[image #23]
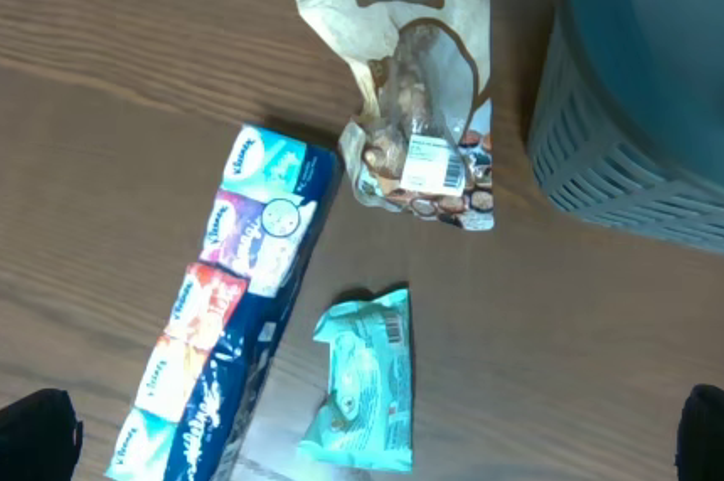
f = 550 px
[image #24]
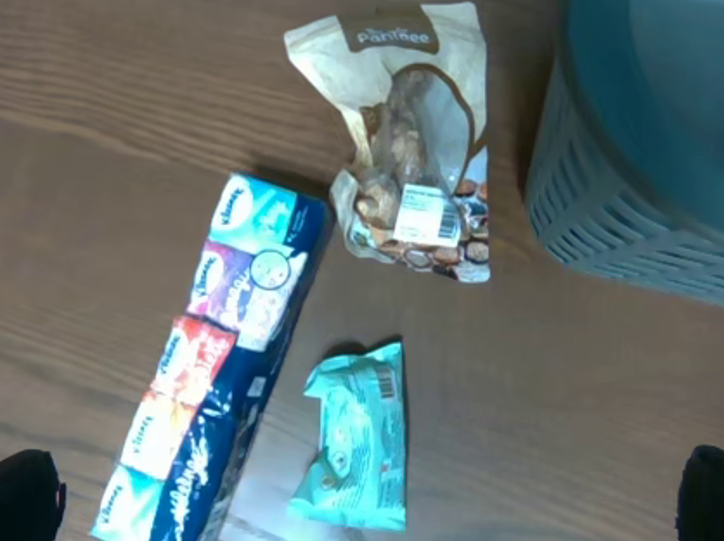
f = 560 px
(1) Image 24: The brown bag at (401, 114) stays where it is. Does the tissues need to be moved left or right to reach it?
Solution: right
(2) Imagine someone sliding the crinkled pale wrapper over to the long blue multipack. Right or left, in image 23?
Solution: left
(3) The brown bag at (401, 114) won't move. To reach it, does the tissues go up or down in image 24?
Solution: up
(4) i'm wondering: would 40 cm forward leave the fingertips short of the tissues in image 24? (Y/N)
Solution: N
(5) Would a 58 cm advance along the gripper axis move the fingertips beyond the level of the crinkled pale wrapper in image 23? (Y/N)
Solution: Y
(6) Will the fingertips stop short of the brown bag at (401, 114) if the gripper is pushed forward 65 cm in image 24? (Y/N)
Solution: N
